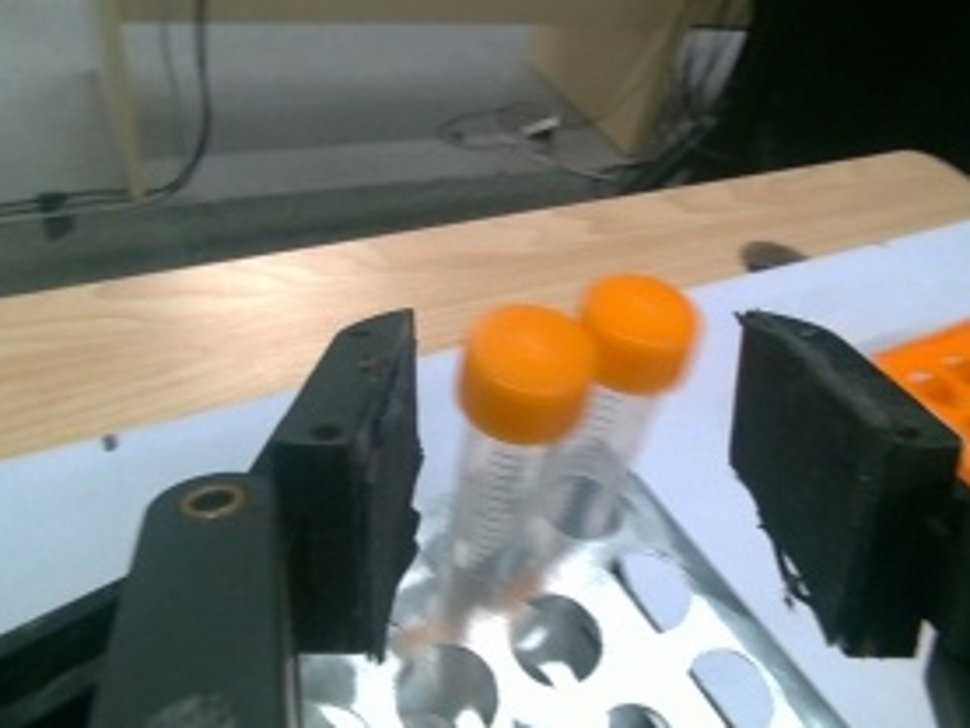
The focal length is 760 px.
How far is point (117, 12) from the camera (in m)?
1.232
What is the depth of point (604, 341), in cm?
12.3
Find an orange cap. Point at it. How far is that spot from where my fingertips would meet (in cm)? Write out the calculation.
Where the fingertips would meet: at (567, 374), depth ≈ 11.2 cm
Orange cap: at (530, 351), depth ≈ 11.5 cm
Forward = object depth - fingertip depth = 11.5 - 11.2 = 0.3 cm
Right of the fingertips ≈ -0.5 cm
Down from the fingertips ≈ -0.3 cm
Total distance = √(forward² + right² + down²) = √(0.3² + (-0.5)² + (-0.3)²) = 0.7 cm
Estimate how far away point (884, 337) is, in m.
0.365
